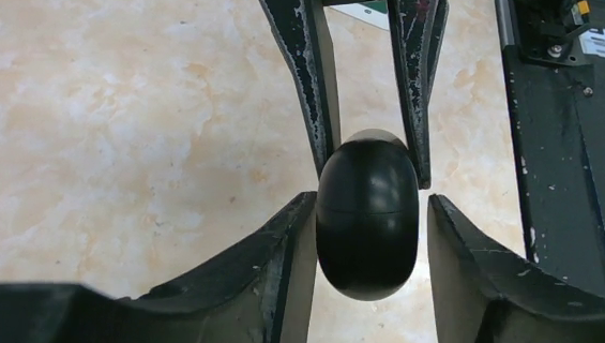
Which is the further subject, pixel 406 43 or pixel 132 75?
pixel 132 75

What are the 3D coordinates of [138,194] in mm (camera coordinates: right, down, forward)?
(-112, 15, 341)

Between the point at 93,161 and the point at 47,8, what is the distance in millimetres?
166

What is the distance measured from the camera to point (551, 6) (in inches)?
17.52

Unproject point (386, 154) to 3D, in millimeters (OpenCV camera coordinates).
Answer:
(20, -4, 111)

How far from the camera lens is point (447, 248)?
104mm

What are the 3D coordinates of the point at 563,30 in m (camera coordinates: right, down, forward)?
(0.275, -0.148, 0.446)

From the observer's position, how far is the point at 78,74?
1.275 feet

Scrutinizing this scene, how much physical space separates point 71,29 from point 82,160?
0.436 feet

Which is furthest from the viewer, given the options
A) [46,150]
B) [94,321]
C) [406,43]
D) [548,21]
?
[548,21]

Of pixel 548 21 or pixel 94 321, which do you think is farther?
pixel 548 21

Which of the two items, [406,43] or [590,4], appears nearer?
[406,43]

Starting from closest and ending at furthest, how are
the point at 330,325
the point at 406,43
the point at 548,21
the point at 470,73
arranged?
the point at 406,43
the point at 330,325
the point at 470,73
the point at 548,21

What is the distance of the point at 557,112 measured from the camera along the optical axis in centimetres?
40.1

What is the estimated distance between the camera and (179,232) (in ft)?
1.078

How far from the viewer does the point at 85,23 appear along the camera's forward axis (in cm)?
41.7

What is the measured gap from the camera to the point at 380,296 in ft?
0.376

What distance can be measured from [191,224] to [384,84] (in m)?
0.202

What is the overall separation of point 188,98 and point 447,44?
0.812 feet

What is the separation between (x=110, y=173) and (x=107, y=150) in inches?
0.75

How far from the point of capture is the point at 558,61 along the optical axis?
425mm

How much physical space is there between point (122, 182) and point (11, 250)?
0.074 m

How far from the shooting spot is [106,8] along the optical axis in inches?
16.84
